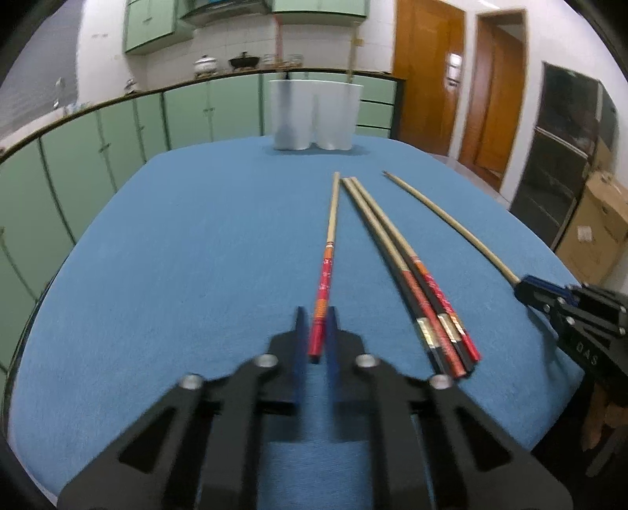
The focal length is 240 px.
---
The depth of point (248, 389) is 6.3 centimeters.
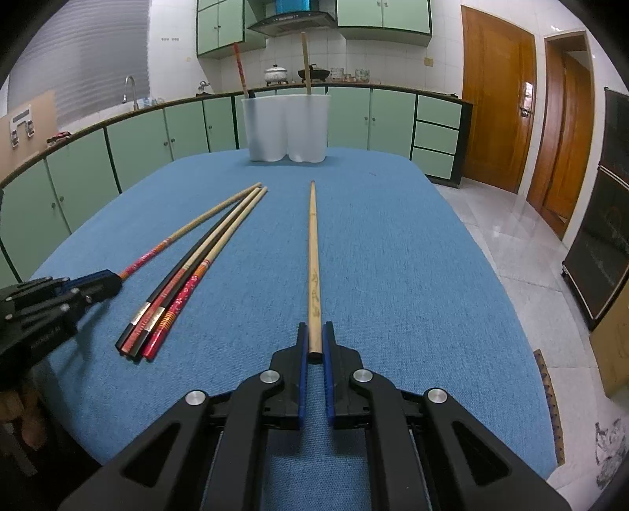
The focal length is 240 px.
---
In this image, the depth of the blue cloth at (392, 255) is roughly 18.2 centimeters.
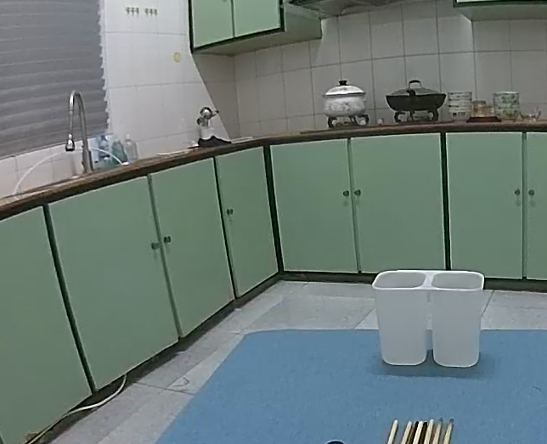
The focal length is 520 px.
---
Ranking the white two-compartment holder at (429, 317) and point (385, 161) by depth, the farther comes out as point (385, 161).
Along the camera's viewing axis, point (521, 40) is 242.8 centimeters out.
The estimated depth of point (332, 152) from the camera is 255.4 centimeters.
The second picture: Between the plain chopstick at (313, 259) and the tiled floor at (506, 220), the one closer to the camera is the plain chopstick.
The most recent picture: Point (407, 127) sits 233.2 centimeters from the camera.
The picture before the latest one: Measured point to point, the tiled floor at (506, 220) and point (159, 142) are 257.2 centimeters apart.
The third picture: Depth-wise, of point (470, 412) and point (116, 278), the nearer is point (470, 412).
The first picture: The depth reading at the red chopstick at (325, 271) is 15.4 centimeters.
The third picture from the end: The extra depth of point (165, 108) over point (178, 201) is 131.4 centimeters.
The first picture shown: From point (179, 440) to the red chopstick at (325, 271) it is 12.6 centimeters.
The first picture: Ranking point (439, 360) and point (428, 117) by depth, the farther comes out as point (428, 117).
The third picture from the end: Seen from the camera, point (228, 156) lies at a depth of 34.7 centimeters.
